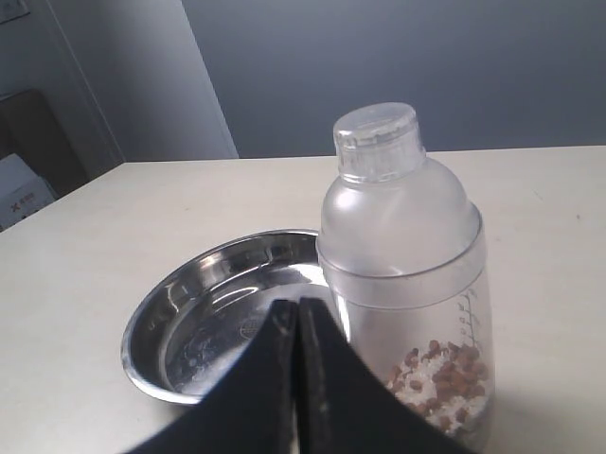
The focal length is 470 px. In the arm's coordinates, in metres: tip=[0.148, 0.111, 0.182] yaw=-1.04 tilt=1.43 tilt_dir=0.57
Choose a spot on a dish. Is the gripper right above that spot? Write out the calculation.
Dish: at (204, 322)
Where the gripper would land: below the image
Error right in the image ≈ -0.118 m
Error up in the image ≈ 0.190 m
Image right, in the arm's axes = (cos(yaw), sin(yaw)) = (cos(-1.04), sin(-1.04)) = (0.506, -0.862)
Image up, in the arm's axes = (-sin(yaw), cos(yaw)) = (0.862, 0.506)
Move = error right × image right + error up × image up = -0.118 × (0.506, -0.862) + 0.190 × (0.862, 0.506) = (0.104, 0.198) m
Target = tip + move = (0.148, 0.111) + (0.104, 0.198) = (0.252, 0.309) m
Length of the move = √(0.104² + 0.198²) = 0.224 m
Lined up (within 0.02 m)? 0.224 ≥ 0.02, so no
